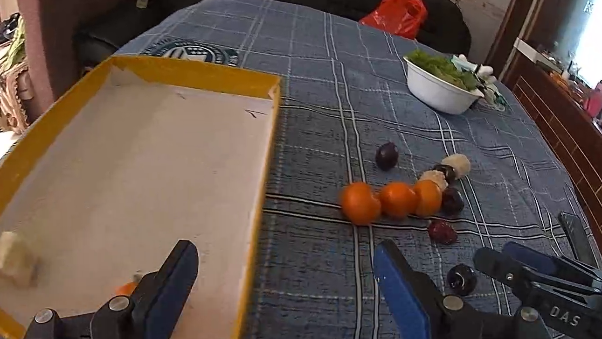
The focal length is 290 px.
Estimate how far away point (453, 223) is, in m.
0.263
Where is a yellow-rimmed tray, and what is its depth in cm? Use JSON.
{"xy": [154, 153], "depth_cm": 25.6}
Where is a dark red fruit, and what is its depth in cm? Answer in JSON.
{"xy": [439, 231], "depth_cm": 23.6}
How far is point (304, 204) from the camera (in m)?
0.251
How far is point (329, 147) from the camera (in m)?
0.311
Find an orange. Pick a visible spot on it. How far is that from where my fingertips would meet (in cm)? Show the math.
Where the fingertips would meet: at (286, 242), depth: about 13.1 cm
Orange: at (361, 206), depth: about 22.6 cm
Ahead = object depth - fingertip depth = 22.6 - 13.1 = 9.5 cm
Right of the fingertips: about 6.1 cm
Down from the fingertips: about -0.3 cm
Straight-line distance = sqrt(ahead^2 + right^2 + down^2) = sqrt(9.5^2 + 6.1^2 + (-0.3)^2) = 11.3 cm
